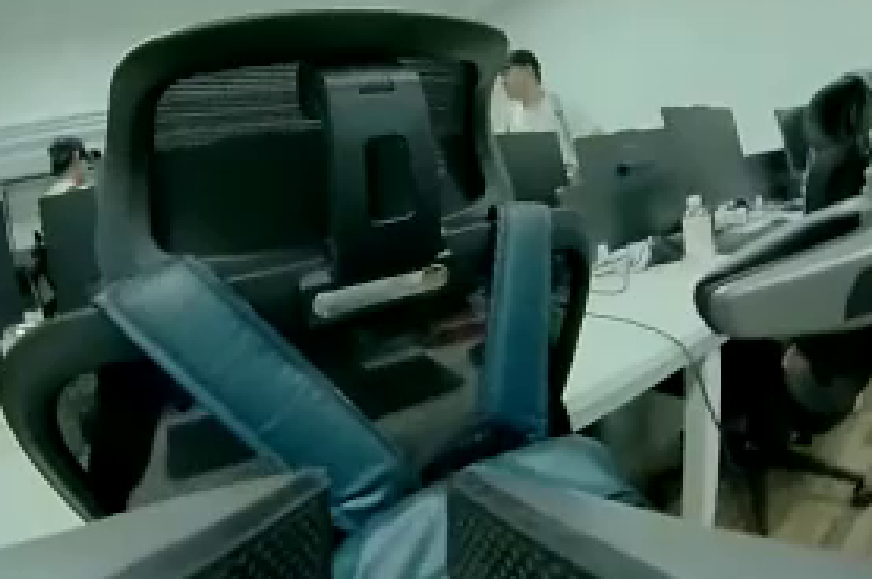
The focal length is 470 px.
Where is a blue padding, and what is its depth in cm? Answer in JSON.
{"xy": [177, 309], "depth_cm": 25.6}
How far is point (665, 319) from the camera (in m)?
0.79
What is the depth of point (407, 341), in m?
0.33
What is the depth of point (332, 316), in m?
0.29
